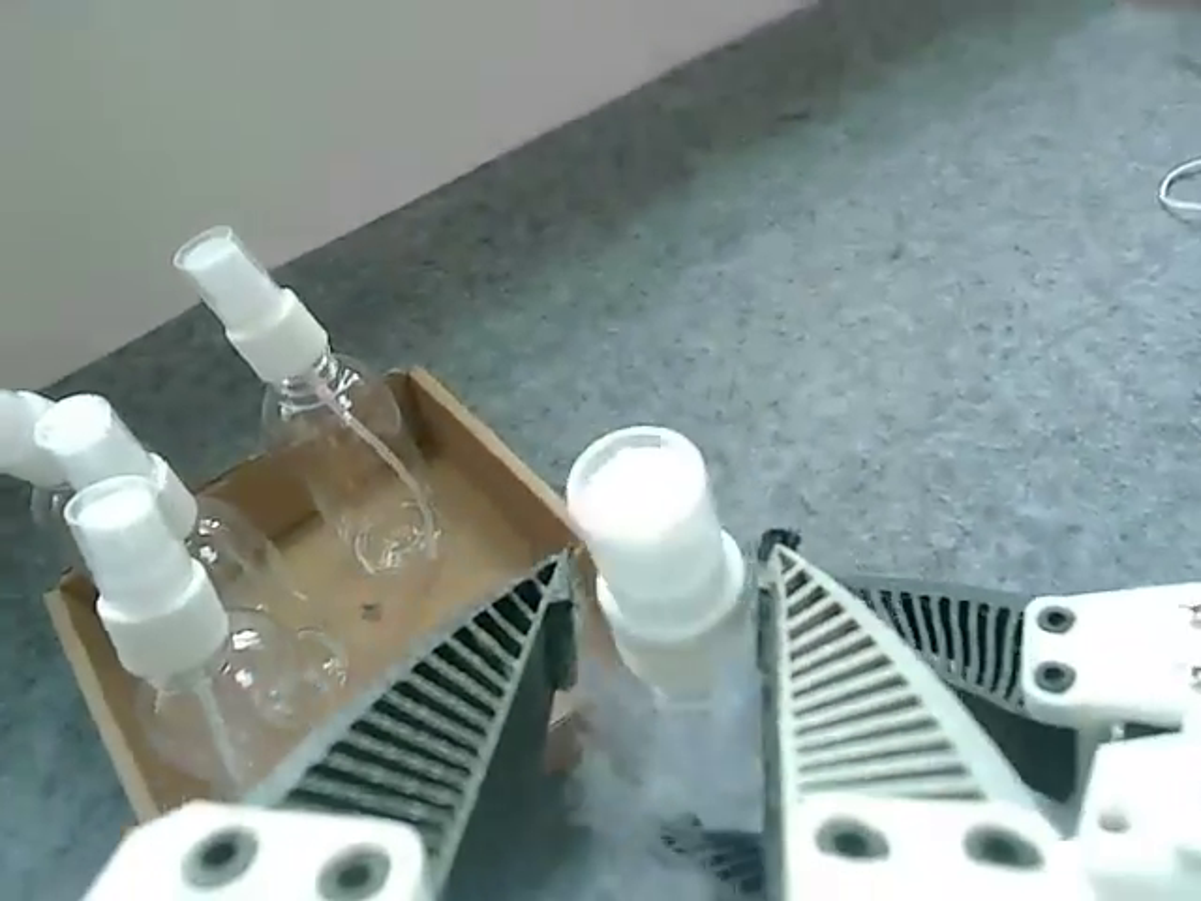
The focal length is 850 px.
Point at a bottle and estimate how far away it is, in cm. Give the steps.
Pixel: (331, 413)
Edge pixels: (266, 439), (363, 365)
Span in the image = sqrt((363 - 266)^2 + (439 - 365)^2) = 122 px
Real span ≈ 3.7 cm
Distance = focal length * real span / span in the image = 850 * 3.7 / 122 = 25.8 cm
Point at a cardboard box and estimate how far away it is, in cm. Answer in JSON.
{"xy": [501, 515], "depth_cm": 33.4}
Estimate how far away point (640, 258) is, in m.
0.426
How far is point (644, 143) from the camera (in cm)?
48.9
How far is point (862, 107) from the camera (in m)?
0.486
